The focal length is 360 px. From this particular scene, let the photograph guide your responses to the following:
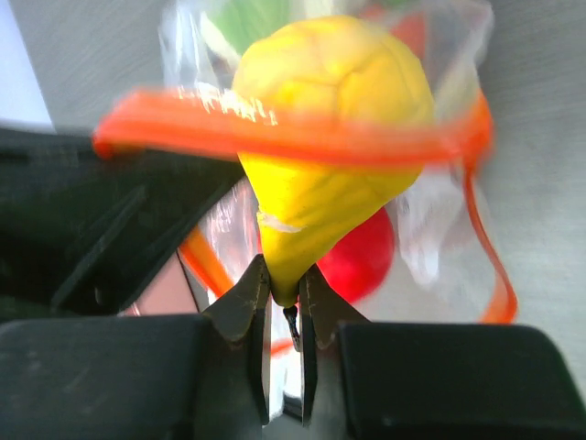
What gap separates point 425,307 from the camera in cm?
28.0

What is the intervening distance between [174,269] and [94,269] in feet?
1.265

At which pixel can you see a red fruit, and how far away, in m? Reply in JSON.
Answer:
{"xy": [362, 257], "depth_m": 0.196}

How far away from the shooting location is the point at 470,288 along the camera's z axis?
25.1 centimetres

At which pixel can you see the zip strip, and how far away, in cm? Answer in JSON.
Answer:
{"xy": [275, 138], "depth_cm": 9.2}

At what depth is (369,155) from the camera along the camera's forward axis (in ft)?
0.297

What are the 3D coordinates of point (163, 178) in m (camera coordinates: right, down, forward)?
(-0.042, -0.013, 0.115)

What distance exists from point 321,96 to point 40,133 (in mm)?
87

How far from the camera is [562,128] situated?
0.624 ft

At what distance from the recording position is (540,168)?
20.2 centimetres

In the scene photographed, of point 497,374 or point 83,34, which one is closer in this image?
point 497,374

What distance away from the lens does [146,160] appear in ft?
0.357

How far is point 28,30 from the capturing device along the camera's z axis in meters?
0.604

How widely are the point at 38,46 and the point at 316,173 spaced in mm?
725

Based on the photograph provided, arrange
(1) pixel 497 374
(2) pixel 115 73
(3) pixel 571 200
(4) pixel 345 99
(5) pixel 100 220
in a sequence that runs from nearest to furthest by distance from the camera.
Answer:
1. (1) pixel 497 374
2. (4) pixel 345 99
3. (5) pixel 100 220
4. (3) pixel 571 200
5. (2) pixel 115 73

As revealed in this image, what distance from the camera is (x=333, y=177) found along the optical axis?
9.4cm

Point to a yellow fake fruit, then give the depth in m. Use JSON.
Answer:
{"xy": [334, 100], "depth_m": 0.090}

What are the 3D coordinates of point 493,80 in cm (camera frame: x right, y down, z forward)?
(11.4, -8.0, 20.3)
